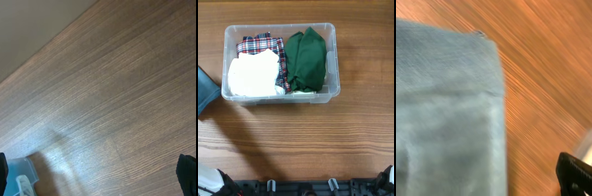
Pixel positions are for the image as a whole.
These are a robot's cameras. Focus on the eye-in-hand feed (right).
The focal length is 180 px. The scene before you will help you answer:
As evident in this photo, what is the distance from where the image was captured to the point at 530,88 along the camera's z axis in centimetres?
24.1

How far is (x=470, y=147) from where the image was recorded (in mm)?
209

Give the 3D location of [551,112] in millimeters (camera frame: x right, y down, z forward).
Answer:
(79, 20, 258)

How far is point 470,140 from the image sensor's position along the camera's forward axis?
0.685 feet

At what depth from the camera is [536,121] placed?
247 mm

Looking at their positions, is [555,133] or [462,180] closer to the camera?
[462,180]

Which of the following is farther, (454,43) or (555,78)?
(555,78)

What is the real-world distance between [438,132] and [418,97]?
4.5 cm

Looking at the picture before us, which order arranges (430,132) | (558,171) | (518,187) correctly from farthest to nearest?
(518,187), (430,132), (558,171)

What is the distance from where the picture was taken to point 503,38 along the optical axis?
221 mm

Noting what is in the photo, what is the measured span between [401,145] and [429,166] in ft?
0.129

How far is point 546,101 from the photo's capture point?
0.830 feet

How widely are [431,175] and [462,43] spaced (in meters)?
0.153

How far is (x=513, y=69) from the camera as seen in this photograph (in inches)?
8.99

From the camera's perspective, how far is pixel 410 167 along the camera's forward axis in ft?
0.585

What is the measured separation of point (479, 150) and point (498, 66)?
10.5 cm

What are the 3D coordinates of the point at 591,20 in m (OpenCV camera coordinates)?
(0.146, -0.116, 0.283)

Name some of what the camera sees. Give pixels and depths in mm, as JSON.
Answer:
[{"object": "blue cloth", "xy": [396, 86], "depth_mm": 172}]
